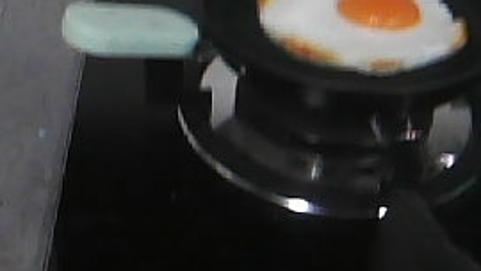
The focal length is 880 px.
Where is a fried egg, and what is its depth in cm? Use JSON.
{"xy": [358, 20], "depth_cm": 45.1}
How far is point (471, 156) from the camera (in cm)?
46.5
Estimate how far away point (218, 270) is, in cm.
41.2
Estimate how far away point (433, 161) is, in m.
0.460
